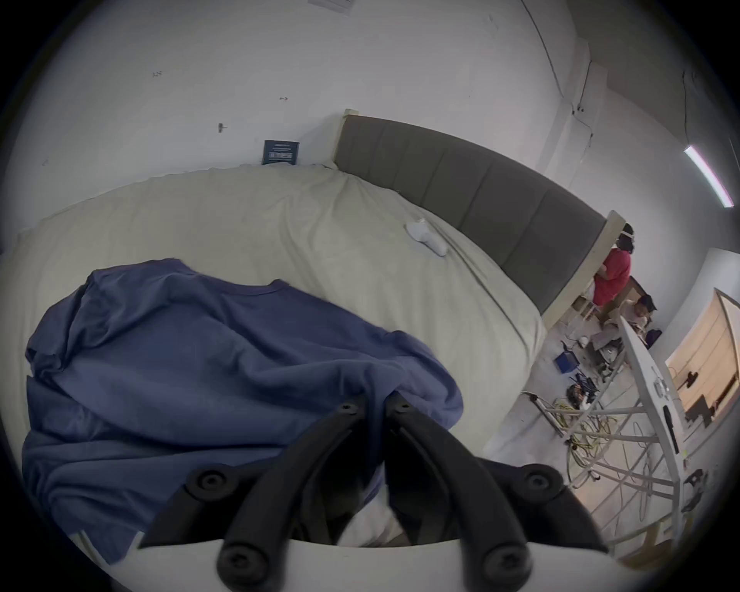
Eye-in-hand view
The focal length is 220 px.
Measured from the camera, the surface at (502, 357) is 31.2cm away.
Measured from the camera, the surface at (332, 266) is 34.2cm away.
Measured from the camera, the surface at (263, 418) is 14.1cm away.
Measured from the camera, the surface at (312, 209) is 47.2cm away.
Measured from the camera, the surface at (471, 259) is 50.0cm away.
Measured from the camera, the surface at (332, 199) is 54.8cm away.
